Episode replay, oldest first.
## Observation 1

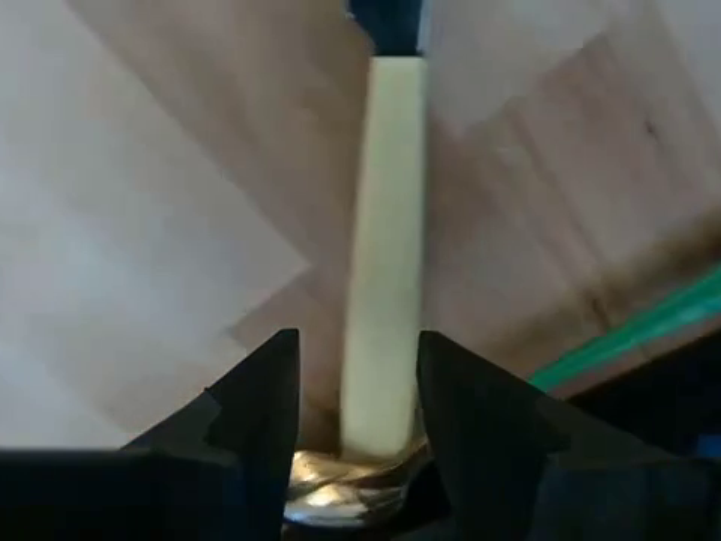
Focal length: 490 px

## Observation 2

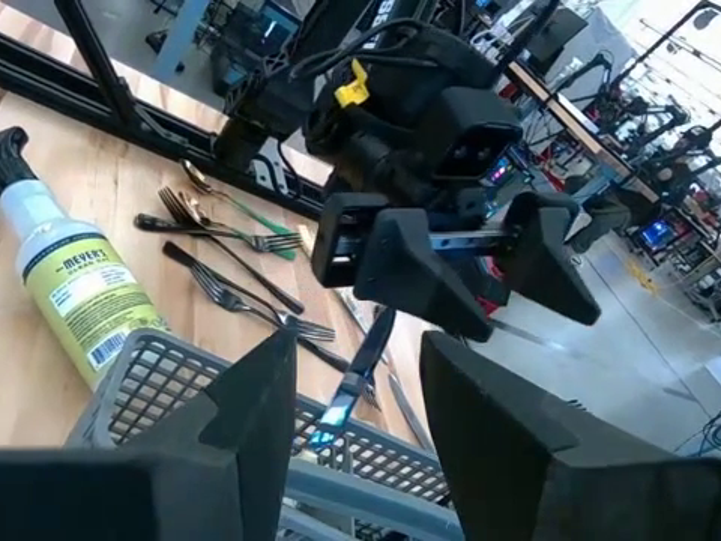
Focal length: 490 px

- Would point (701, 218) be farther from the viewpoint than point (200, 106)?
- Yes
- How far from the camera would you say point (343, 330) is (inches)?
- 23.4in
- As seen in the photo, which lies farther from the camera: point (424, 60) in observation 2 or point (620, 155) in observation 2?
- Point (620, 155) in observation 2
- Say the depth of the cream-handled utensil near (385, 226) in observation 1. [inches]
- 4.3in
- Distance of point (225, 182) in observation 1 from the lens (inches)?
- 4.4in
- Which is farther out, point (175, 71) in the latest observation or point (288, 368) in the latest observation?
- Point (175, 71) in the latest observation
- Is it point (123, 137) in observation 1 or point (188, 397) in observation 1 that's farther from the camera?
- Point (188, 397) in observation 1
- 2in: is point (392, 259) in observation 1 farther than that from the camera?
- Yes
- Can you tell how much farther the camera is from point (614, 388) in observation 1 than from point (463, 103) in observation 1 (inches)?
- 0.9in
